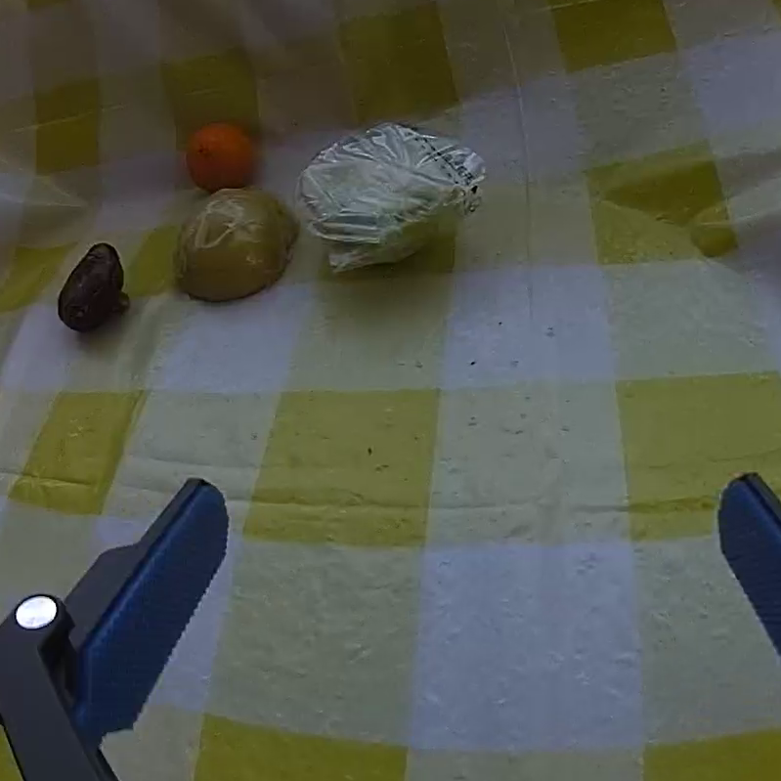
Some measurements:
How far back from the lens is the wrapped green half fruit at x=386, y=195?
22.1 cm.
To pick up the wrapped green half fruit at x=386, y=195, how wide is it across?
6.7 cm.
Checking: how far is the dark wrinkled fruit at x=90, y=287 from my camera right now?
22.9 cm.
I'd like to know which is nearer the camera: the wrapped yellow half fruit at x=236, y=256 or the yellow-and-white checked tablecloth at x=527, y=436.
The yellow-and-white checked tablecloth.
